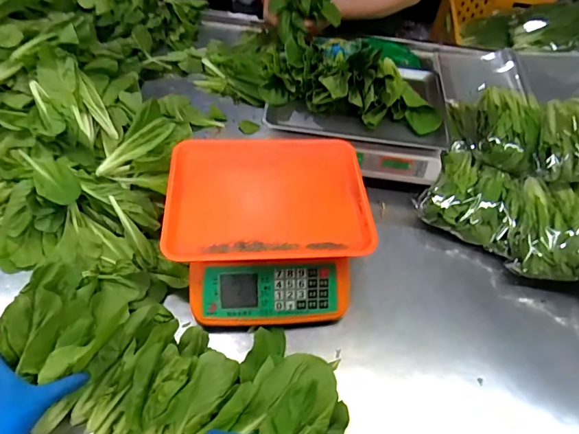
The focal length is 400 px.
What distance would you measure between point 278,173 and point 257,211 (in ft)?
0.273

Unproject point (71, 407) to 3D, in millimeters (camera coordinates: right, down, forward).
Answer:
(-277, 242, 515)

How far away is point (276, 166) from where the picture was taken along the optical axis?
0.674 metres

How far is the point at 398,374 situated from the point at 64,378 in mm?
446

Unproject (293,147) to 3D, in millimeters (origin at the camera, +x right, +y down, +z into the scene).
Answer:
(8, -118, 694)

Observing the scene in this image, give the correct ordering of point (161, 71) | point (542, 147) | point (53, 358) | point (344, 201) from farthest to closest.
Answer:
point (161, 71)
point (542, 147)
point (344, 201)
point (53, 358)

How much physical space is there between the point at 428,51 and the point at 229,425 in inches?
43.54

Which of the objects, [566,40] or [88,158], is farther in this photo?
[566,40]

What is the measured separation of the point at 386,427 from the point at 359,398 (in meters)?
0.049

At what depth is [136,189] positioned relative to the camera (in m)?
0.687

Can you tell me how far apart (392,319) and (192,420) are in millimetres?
323

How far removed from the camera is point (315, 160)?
683 millimetres

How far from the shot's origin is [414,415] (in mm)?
555

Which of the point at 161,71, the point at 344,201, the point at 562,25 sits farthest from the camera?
the point at 562,25

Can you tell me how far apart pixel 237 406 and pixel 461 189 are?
1.681 ft

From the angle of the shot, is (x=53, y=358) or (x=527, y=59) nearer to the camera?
(x=53, y=358)

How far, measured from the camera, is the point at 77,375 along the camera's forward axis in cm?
50.2

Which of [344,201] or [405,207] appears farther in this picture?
[405,207]

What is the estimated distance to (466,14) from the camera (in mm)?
1555

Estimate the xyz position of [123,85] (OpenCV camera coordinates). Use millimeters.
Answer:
(-330, -261, 803)

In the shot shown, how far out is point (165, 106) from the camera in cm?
87.0

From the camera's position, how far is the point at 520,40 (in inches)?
49.96

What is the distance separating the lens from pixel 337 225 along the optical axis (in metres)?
0.604
